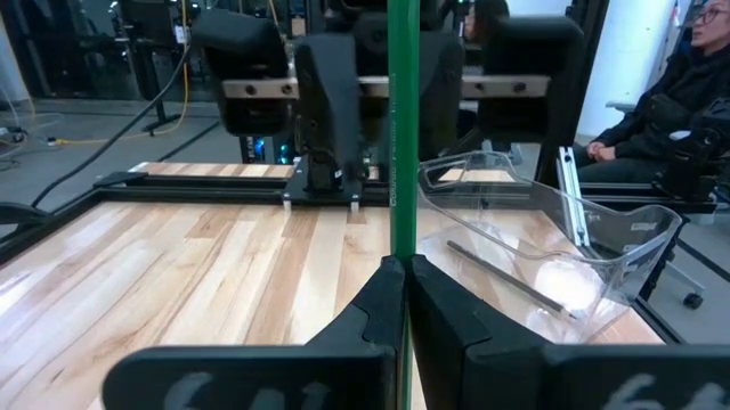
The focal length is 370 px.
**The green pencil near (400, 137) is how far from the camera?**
3.7 inches

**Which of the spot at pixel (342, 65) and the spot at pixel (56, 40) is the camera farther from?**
the spot at pixel (56, 40)

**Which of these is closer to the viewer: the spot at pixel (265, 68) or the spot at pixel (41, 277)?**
the spot at pixel (265, 68)

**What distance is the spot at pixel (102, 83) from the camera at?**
167.7 inches

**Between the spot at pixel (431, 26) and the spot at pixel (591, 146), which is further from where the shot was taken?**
the spot at pixel (591, 146)

